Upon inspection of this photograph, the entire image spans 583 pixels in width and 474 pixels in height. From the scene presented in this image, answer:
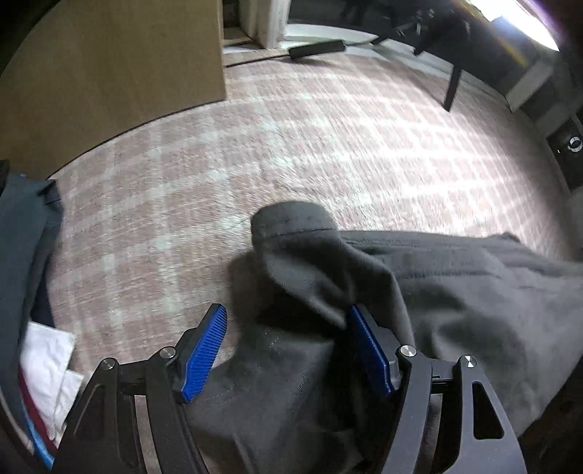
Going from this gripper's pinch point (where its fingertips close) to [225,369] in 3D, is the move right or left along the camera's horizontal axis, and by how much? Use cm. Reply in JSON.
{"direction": "left", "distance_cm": 3.8}

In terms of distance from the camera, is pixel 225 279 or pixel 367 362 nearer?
pixel 367 362

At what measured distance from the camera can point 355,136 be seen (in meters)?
0.177

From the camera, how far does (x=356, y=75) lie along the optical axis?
211mm

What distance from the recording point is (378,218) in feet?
0.515

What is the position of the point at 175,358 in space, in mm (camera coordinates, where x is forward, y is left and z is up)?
(69, 43, -43)

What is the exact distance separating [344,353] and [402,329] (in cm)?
3.5

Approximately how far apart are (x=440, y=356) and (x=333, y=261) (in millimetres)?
105

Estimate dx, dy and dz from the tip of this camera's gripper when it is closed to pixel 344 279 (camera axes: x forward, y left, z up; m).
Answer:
(-0.017, -0.028, 0.017)

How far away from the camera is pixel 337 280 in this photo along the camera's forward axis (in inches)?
4.49

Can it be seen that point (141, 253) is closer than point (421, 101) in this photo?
Yes

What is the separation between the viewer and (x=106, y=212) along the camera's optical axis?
13.2 centimetres

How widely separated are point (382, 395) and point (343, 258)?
67 millimetres

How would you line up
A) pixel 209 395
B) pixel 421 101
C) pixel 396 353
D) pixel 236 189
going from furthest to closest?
pixel 421 101
pixel 236 189
pixel 209 395
pixel 396 353

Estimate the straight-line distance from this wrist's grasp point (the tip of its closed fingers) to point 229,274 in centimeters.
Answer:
4.1

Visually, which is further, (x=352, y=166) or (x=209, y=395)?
(x=352, y=166)

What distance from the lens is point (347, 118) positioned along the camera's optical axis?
0.600 ft

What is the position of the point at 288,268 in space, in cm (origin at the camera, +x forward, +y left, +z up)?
(11.2, 0.1, -1.1)

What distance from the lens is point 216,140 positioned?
159 mm

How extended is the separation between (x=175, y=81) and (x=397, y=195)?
0.696ft

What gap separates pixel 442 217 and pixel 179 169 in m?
0.225

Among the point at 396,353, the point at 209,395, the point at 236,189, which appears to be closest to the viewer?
the point at 396,353

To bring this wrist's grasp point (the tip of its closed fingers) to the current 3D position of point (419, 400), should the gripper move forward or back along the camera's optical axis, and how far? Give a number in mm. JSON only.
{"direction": "back", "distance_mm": 83}

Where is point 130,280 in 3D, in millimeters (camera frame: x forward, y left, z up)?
(124, 108, -24)

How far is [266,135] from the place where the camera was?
16.5cm

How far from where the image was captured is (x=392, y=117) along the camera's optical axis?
0.641 ft
